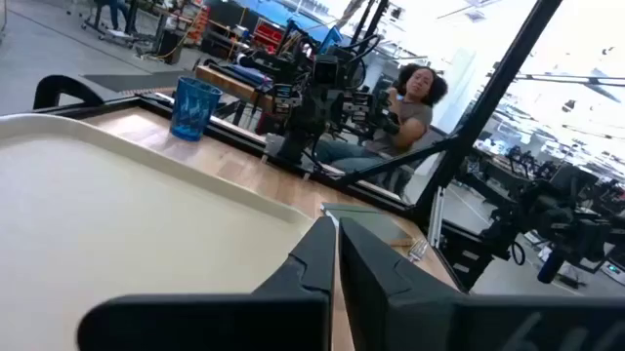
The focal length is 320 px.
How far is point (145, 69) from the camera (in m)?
4.117
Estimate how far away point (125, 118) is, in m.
0.617
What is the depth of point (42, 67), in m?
2.831
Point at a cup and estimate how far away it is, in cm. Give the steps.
Location: (198, 96)
Opposite edges: (175, 102), (209, 118)
Size in the image = √((209 - 175)² + (118 - 102)²) = 38 px
True size ≈ 7.3 cm
Distance from the camera = focal length × true size / size in the image = 320 × 7.3 / 38 = 61.5 cm
